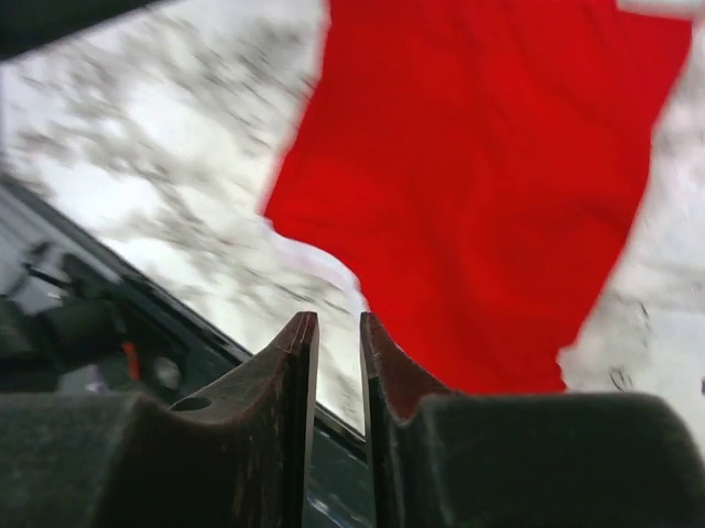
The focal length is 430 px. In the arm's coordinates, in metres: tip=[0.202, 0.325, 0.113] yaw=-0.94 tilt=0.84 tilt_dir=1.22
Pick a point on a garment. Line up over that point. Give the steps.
Garment: at (466, 162)
Where the gripper would land: (434, 275)
Gap right in the picture ≈ 0.014 m
Gap up in the picture ≈ 0.055 m
Picture right, in the arm's axes = (cos(yaw), sin(yaw)) = (cos(-0.94), sin(-0.94)) = (0.590, -0.808)
Picture up, in the arm's axes = (-sin(yaw), cos(yaw)) = (0.808, 0.590)
Move = gap right × picture right + gap up × picture up = 0.014 × (0.590, -0.808) + 0.055 × (0.808, 0.590) = (0.053, 0.021) m
New position = tip + move = (0.202, 0.325) + (0.053, 0.021) = (0.255, 0.346) m
Distance to move = √(0.053² + 0.021²) = 0.057 m
Lined up to begin with (within 0.02 m)? 0.057 ≥ 0.02, so no
